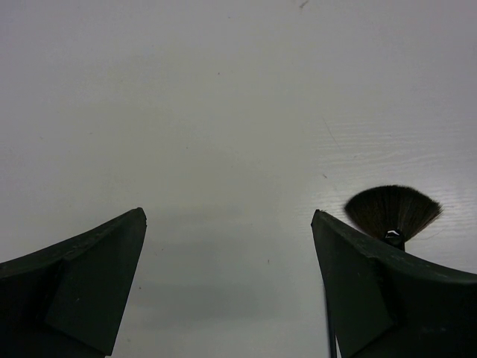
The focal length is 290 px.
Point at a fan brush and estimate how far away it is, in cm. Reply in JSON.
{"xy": [391, 212], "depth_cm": 25.2}
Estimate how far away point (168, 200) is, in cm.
28.4
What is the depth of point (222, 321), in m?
0.26
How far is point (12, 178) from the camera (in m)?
0.31
